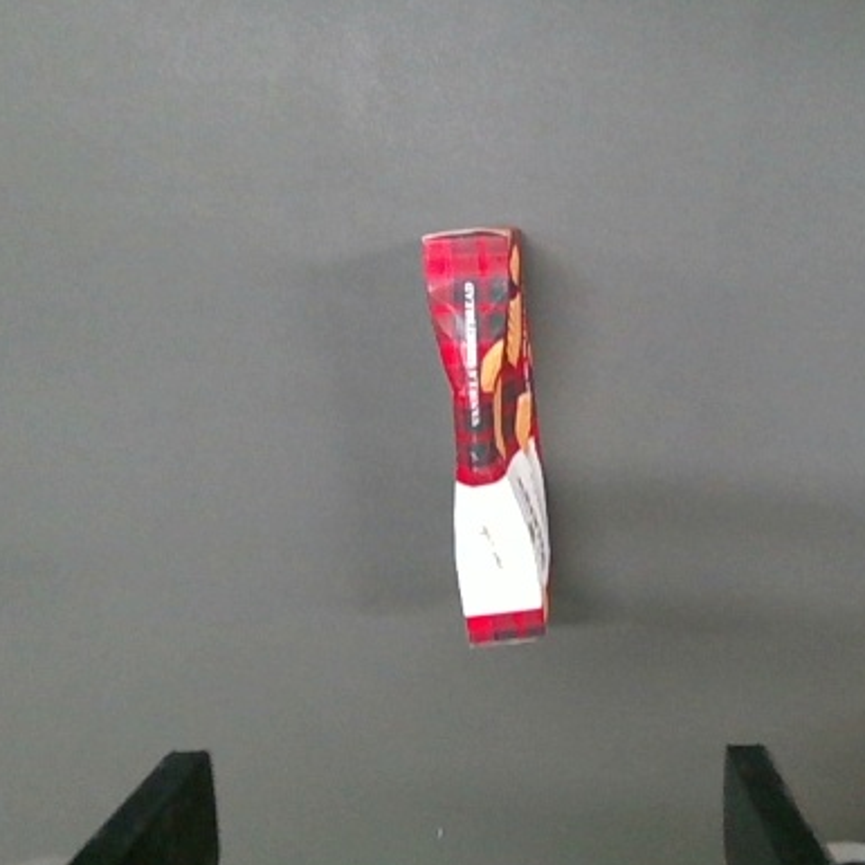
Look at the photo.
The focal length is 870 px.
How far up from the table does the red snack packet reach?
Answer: Its top is 4.5 inches up.
